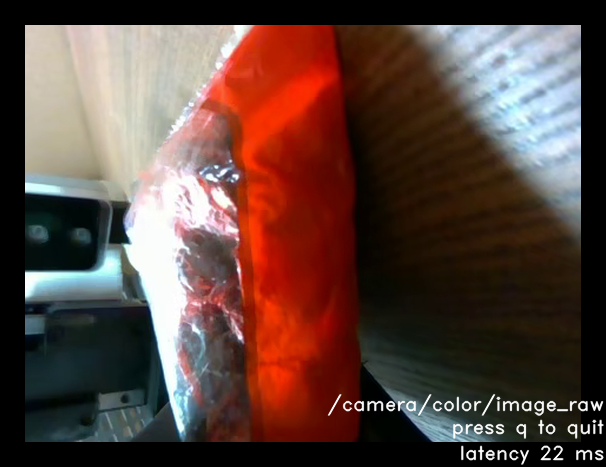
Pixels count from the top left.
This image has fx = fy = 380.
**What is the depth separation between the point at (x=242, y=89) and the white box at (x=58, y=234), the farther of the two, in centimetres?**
Around 11.4 cm

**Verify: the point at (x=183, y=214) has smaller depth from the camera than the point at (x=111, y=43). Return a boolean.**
True

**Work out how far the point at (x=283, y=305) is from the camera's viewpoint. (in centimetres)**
Around 6.1 cm

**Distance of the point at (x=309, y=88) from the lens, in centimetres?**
Around 6.6 cm

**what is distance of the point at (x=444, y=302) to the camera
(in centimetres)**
Around 7.3 cm

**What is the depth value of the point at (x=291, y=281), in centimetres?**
Around 6.1 cm

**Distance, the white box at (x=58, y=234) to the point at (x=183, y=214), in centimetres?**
Around 14.6 cm

